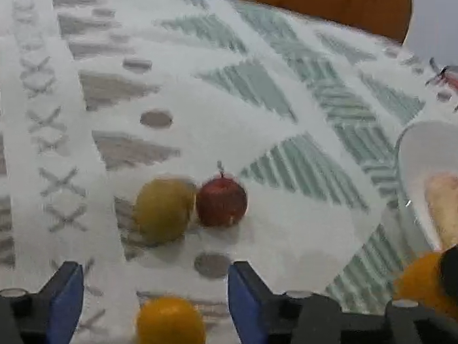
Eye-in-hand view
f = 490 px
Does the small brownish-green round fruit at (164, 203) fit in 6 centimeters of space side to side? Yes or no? yes
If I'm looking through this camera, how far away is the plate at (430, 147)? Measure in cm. roughly 30.0 centimeters
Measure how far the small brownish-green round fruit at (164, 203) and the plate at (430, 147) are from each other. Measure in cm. roughly 20.9 centimeters
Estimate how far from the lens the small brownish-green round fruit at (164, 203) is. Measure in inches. roughly 8.2 inches
